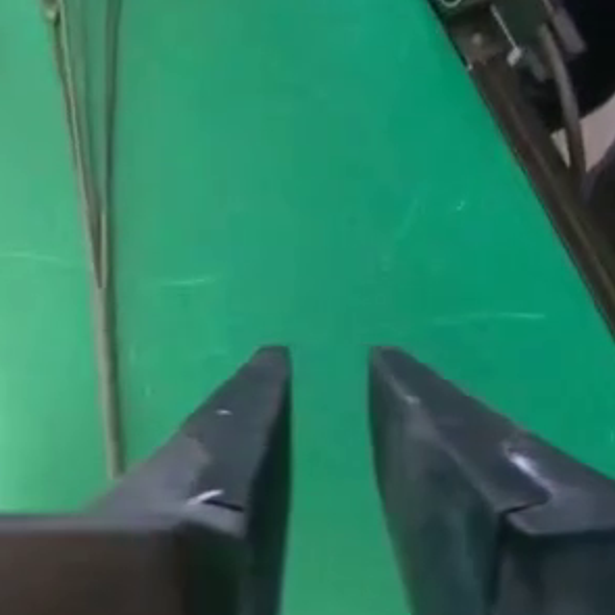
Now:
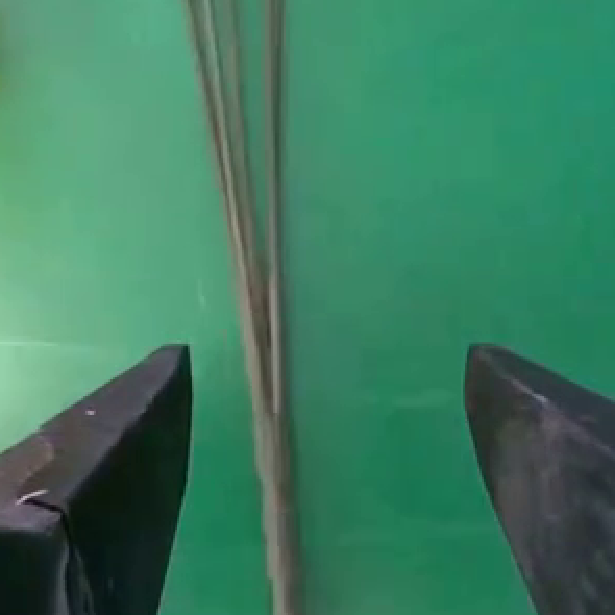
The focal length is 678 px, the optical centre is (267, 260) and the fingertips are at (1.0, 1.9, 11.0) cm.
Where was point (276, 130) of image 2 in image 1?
[109, 123]
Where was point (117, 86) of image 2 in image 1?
[6, 91]
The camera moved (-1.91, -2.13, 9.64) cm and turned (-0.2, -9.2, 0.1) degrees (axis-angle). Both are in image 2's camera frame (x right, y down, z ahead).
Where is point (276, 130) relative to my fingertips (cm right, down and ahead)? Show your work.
In image 1: (109, 123)
Lens distortion: small
With the camera's turn undone = (109, 123) rotated by (0.2, 9.2, -0.1) degrees = (220, 124)
Disparity in x = 220 − 276 = -56 px
Pixels from centre = 220 − 267 = -47 px
Depth = (focal length × move right − pixels from centre × move ahead) ÷ disparity = (678 × (-1.91) − (-47) × 9.64) ÷ (-56) = (-1294.98 − (-453.08)) ÷ (-56) = -841.9 ÷ (-56) = 15.0 cm
Right of the camera = (x − centre x) × depth ÷ focal length = (276 − 267) × 15.0 ÷ 678 = 0.2 cm
Down from the camera = (y − centre y) × depth ÷ focal length = (130 − 260) × 15.0 ÷ 678 = -2.9 cm
From the fingertips = (right, down, depth) − fingertips = (0.2, -2.9, 15.0) − (1.0, 1.9, 11.0) = (-0.8, -4.8, 4.0) cm
Is that point where the fingertips would close? no
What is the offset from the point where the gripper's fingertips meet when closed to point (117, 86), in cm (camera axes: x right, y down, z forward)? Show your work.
In image 1: (6, 91)
Lens distortion: small, but the shift is too small to rely on once the turn is undone
Estimated depth ≈ 15.3 cm
Right of the camera = (x − centre x) × depth ÷ focal length = (117 − 267) × 15.3 ÷ 678 = -3.4 cm
Down from the camera = (y − centre y) × depth ÷ focal length = (86 − 260) × 15.3 ÷ 678 = -3.9 cm
From the fingertips = (right, down, depth) − fingertips = (-3.4, -3.9, 15.3) − (1.0, 1.9, 11.0) = (-4.4, -5.8, 4.3) cm
Is that point where the fingertips would close? no
